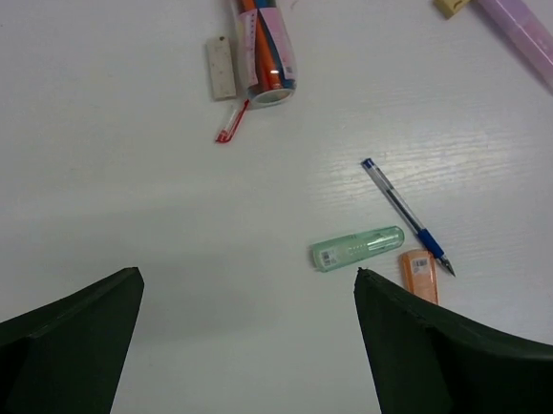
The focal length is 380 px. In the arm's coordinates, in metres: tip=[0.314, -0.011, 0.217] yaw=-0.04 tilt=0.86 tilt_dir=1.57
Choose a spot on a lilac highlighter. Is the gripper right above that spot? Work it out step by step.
Lilac highlighter: at (513, 16)
Going straight down, the gripper lands at: (264, 246)
Offset right in the image ~ 0.222 m
Offset up in the image ~ 0.203 m
Image right, in the arm's axes = (cos(yaw), sin(yaw)) = (cos(-0.04), sin(-0.04)) = (0.999, -0.040)
Image up, in the arm's axes = (-sin(yaw), cos(yaw)) = (0.040, 0.999)
Move = offset right * image right + offset up * image up = 0.222 * (0.999, -0.040) + 0.203 * (0.040, 0.999) = (0.230, 0.194) m
New position = tip + move = (0.314, -0.011) + (0.230, 0.194) = (0.544, 0.183) m
Length of the move = sqrt(0.230**2 + 0.194**2) = 0.301 m
Lined up (within 0.02 m)? 0.301 >= 0.02, so no
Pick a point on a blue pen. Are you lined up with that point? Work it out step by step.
Blue pen: at (379, 178)
Going straight down, the gripper lands at: (264, 246)
Offset right in the image ~ 0.108 m
Offset up in the image ~ 0.062 m
Image right, in the arm's axes = (cos(yaw), sin(yaw)) = (cos(-0.04), sin(-0.04)) = (0.999, -0.040)
Image up, in the arm's axes = (-sin(yaw), cos(yaw)) = (0.040, 0.999)
Move = offset right * image right + offset up * image up = 0.108 * (0.999, -0.040) + 0.062 * (0.040, 0.999) = (0.110, 0.058) m
New position = tip + move = (0.314, -0.011) + (0.110, 0.058) = (0.424, 0.047) m
Length of the move = sqrt(0.110**2 + 0.058**2) = 0.124 m
Lined up (within 0.02 m)? 0.124 >= 0.02, so no
